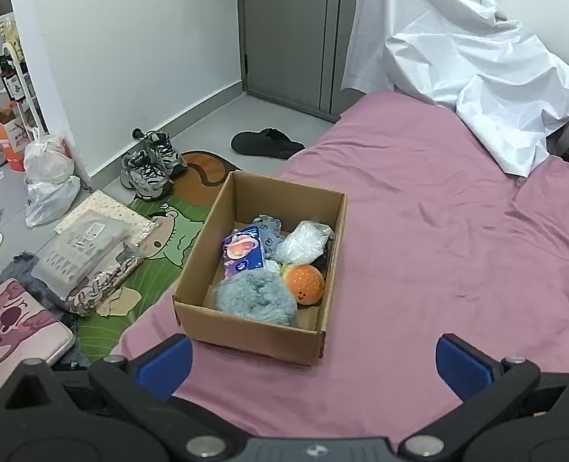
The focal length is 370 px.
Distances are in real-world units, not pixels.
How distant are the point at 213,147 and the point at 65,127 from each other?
609 mm

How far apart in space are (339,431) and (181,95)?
1495 millimetres

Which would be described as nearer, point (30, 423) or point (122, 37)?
point (30, 423)

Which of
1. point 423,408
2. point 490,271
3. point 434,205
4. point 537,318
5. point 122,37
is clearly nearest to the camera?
point 423,408

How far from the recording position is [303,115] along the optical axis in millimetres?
1669

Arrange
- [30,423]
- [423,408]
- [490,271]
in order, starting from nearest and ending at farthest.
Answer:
[30,423]
[423,408]
[490,271]

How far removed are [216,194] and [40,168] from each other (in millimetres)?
664

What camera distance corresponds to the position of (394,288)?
469mm

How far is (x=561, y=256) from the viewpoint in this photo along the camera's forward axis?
0.481 meters

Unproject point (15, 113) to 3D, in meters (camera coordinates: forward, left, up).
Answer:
(1.290, 1.211, 0.535)

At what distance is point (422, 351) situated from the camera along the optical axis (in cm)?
40.6

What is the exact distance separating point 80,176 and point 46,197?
174mm

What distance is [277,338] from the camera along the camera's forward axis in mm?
357

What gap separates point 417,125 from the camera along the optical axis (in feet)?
2.398

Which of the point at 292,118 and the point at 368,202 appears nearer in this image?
the point at 368,202

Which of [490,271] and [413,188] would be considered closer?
[490,271]

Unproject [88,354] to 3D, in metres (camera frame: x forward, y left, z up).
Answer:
(0.861, 0.531, -0.319)

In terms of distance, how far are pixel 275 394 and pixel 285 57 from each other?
1.525 meters

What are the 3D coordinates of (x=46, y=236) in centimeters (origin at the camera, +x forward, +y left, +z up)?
(115.6, 86.4, -0.9)

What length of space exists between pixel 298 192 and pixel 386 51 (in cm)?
54.9

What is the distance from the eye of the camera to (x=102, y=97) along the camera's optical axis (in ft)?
3.887

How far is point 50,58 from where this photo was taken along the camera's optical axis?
937 millimetres

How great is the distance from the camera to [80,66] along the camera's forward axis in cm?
104.5
